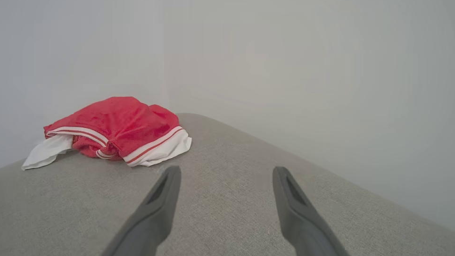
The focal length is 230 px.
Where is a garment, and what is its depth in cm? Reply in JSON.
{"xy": [120, 129], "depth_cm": 36.2}
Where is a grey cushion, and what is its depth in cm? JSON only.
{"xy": [28, 224], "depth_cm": 27.3}
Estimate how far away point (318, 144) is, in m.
0.52
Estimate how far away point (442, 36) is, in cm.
32.6
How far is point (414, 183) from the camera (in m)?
0.41
